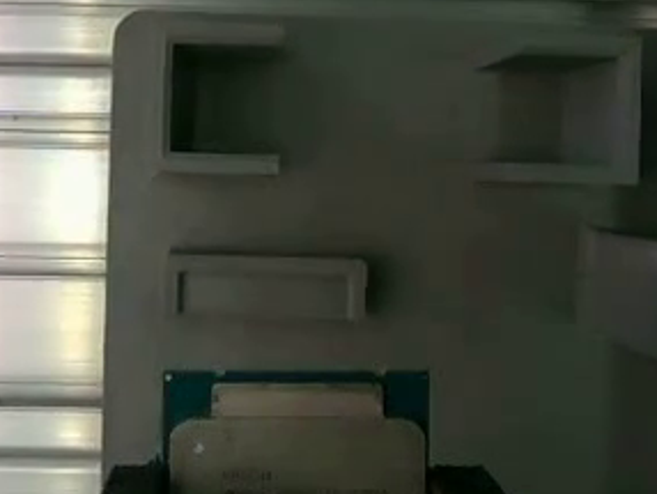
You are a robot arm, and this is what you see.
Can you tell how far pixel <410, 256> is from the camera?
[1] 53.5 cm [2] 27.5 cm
[2]
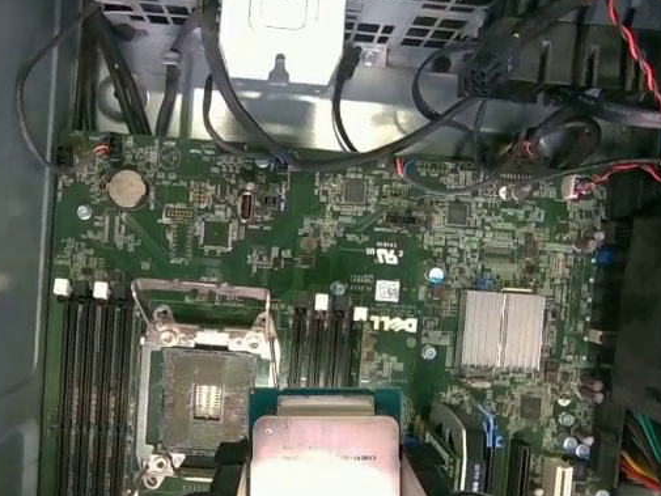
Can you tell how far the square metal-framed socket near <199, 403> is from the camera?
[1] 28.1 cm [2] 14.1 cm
[1]
